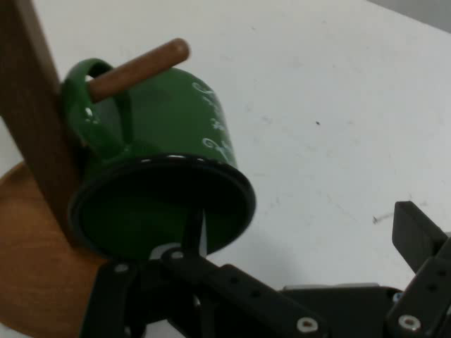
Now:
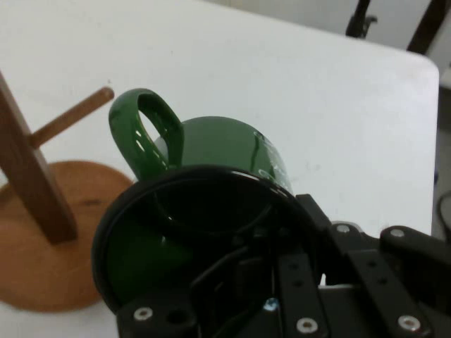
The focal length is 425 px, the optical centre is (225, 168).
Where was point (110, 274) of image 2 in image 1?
moved
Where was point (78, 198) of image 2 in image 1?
hidden
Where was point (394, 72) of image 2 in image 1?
out of view
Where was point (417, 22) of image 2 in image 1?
out of view
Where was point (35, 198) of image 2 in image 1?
[56, 186]
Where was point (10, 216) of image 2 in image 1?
[29, 199]
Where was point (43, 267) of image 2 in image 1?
[54, 275]
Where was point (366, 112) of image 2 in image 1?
out of view
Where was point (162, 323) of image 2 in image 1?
on the gripper
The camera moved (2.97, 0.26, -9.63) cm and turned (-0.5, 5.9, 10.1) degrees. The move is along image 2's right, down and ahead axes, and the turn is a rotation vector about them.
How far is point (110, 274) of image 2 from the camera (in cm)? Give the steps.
Same point in image 1: it moved, so can't triangulate
Depth ≈ 16.4 cm
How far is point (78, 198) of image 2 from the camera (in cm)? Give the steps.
Same point in image 1: hidden, so can't triangulate
Depth ≈ 39.4 cm
